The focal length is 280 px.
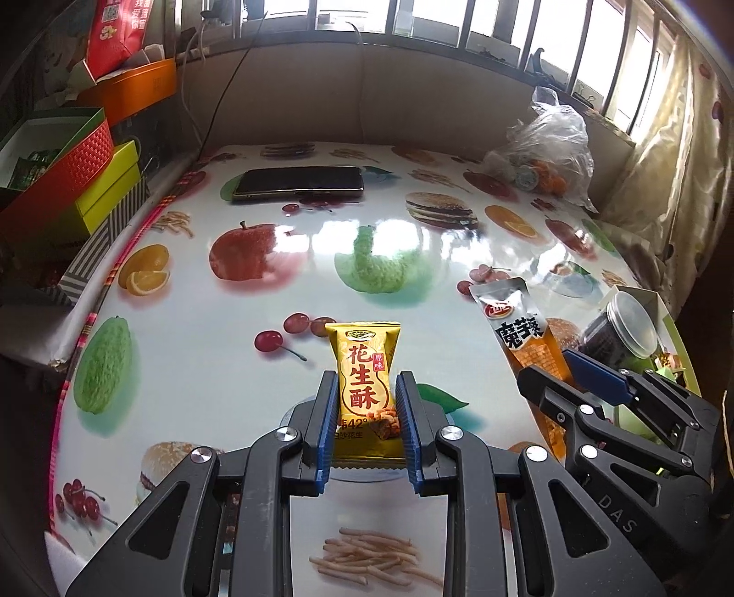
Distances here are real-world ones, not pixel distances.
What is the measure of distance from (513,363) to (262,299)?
185 millimetres

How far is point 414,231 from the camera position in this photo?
28.7 cm

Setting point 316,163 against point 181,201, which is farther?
point 316,163

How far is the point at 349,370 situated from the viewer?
4.64 inches

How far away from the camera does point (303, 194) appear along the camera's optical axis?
0.308m

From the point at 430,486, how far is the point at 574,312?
0.276m

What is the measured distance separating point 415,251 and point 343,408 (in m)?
0.196

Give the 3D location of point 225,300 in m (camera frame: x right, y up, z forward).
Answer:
(-0.113, 0.007, 0.208)

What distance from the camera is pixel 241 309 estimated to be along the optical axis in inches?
8.09

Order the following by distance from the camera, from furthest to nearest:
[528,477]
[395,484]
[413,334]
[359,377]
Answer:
[413,334], [395,484], [359,377], [528,477]

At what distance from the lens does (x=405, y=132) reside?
459mm

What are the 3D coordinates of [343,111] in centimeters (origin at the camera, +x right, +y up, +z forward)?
(-3.8, 35.8, 42.2)

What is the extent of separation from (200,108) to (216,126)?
0.172 ft

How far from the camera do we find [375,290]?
23.1cm

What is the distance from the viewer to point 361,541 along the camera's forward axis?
0.391 feet

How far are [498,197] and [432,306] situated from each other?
271 millimetres

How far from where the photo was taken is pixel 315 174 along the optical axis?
332 millimetres

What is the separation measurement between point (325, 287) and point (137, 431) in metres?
0.186

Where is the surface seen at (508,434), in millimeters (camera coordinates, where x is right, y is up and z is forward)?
(100, -87, 164)

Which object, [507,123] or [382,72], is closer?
[382,72]

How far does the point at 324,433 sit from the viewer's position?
0.081 meters

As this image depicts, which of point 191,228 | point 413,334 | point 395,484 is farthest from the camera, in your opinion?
point 191,228

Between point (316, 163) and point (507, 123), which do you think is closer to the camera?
point (316, 163)
